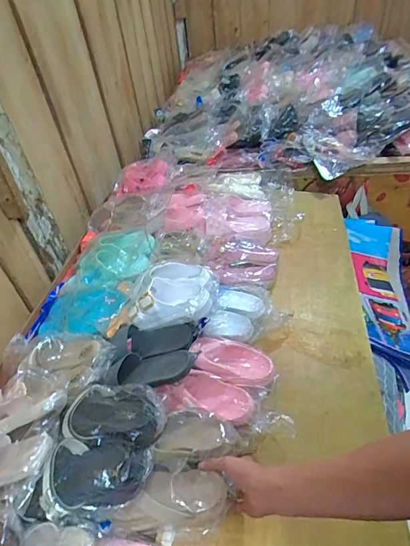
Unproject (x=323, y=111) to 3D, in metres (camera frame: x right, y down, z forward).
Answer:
(0.472, -0.645, 1.525)

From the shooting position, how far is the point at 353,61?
234.0cm

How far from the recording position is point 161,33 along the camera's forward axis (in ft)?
6.833

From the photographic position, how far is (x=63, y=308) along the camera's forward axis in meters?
0.962

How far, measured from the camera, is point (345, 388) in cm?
79.8

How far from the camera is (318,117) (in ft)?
4.974

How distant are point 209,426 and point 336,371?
31.9 cm

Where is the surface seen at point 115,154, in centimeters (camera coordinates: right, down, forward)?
(-37.5, -49.9, 161.1)

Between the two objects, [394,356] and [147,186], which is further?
[147,186]

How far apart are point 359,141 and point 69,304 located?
1.221 m

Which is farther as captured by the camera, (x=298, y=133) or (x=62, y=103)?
(x=298, y=133)

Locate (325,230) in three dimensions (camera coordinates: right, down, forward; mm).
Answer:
(379, -133, 1204)

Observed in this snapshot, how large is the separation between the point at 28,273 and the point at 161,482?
679 millimetres

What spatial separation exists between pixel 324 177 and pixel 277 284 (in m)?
0.591

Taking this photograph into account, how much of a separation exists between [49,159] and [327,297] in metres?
0.901

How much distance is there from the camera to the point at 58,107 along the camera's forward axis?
1165 millimetres

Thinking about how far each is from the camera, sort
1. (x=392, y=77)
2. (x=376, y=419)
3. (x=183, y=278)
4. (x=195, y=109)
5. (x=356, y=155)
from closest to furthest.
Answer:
(x=376, y=419)
(x=183, y=278)
(x=356, y=155)
(x=195, y=109)
(x=392, y=77)

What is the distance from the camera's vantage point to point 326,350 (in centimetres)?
86.8

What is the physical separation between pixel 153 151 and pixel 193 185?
37.9 centimetres

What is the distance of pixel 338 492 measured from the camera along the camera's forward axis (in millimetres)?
449

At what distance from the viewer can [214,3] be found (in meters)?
2.150

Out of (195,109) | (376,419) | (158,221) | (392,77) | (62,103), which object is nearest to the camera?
(376,419)

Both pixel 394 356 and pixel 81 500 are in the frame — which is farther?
pixel 394 356
